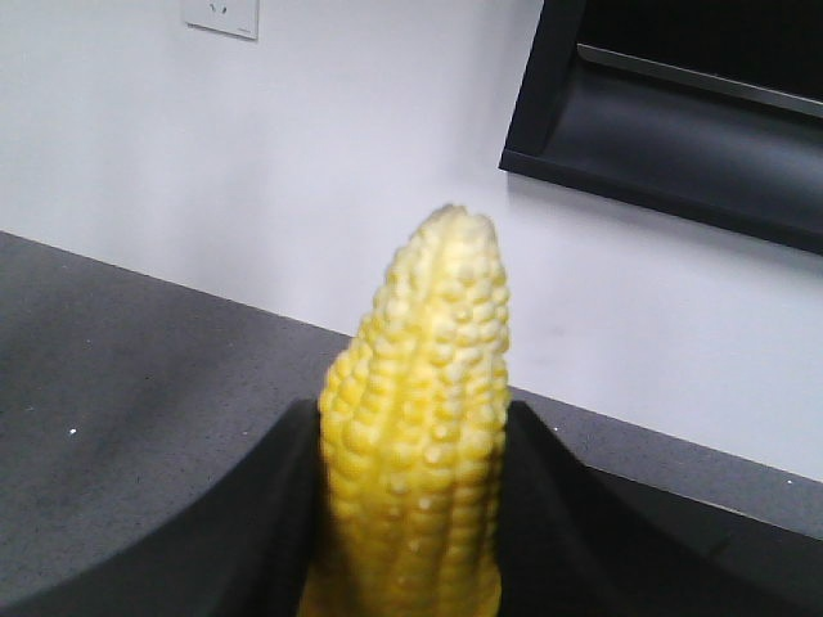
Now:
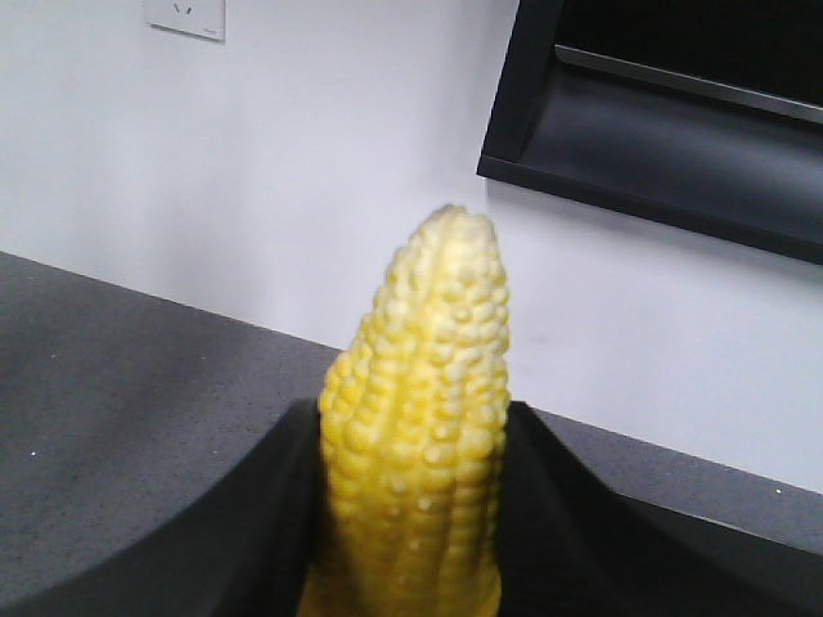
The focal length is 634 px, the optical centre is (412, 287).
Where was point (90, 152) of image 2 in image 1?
[125, 145]
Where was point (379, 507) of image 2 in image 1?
moved
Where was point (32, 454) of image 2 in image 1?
[72, 431]
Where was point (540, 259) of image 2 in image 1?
[558, 251]
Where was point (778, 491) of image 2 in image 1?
[789, 482]
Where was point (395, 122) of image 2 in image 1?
[420, 118]
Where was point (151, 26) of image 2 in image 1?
[187, 25]
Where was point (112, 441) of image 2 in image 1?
[146, 421]
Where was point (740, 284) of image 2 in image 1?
[753, 278]
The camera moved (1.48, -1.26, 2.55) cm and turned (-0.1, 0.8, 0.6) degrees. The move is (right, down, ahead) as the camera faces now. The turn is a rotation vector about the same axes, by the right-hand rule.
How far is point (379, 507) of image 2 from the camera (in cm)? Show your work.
Match in image 1: it moved, so can't triangulate
Depth by eye ≈ 10.3 cm
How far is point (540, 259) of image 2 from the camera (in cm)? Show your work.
Match in image 1: (558, 251)
Lens distortion: small
Corrected for the turn = (558, 251) rotated by (0.1, -0.8, -0.6) degrees = (548, 249)
Disparity in y = 249 − 259 = -10 px
Pixels from centre = 249 − 287 = -38 px
Depth = (focal length × move down − pixels from centre × move ahead) ÷ disparity = (634 × (-1.26) − (-38) × 2.55) ÷ (-10) = (-798.84 − (-96.9)) ÷ (-10) = -701.94 ÷ (-10) = 70.2 cm
